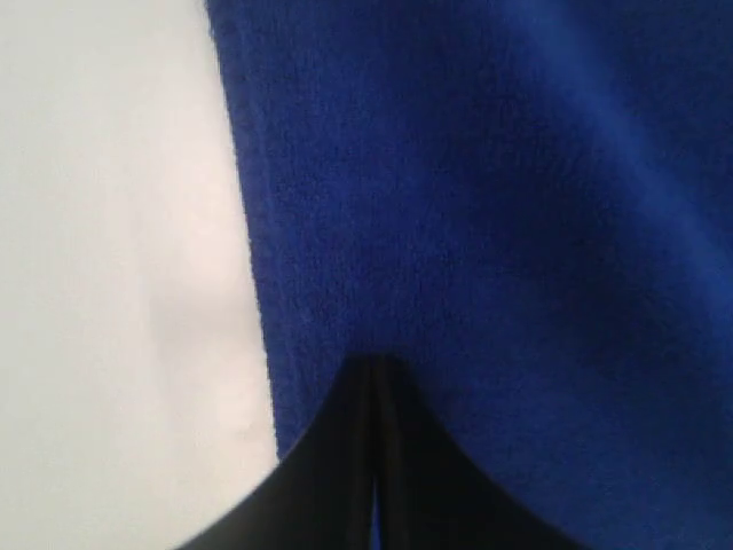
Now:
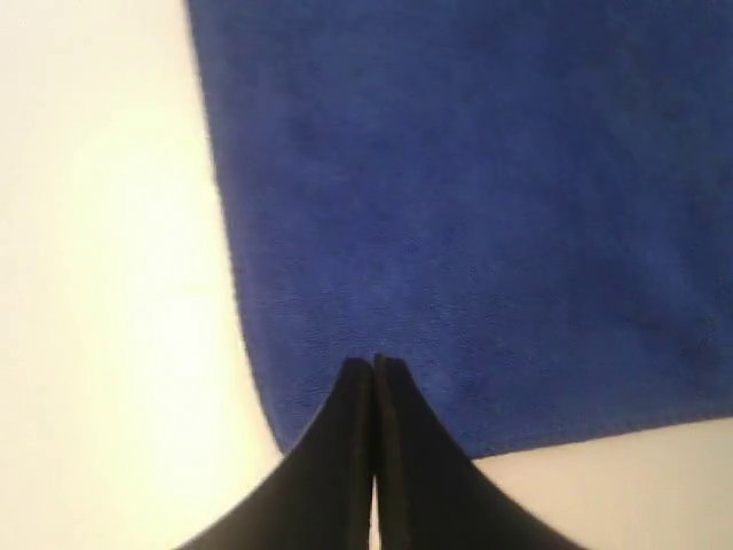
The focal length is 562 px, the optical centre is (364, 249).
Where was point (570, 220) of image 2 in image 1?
out of view
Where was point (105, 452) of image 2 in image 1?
out of view
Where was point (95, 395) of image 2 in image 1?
out of view
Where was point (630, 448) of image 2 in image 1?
out of view
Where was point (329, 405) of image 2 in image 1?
on the gripper
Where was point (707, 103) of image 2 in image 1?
out of view
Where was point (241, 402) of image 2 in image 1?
out of view
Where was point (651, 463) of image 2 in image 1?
out of view
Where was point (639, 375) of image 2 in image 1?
out of view
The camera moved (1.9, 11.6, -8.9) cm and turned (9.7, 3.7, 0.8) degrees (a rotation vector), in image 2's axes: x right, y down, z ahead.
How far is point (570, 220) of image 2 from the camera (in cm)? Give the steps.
Same point in image 1: out of view, so can't triangulate
Depth by eye ≈ 20.7 cm
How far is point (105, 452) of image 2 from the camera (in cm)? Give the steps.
Same point in image 1: out of view, so can't triangulate
Depth by eye ≈ 21.0 cm
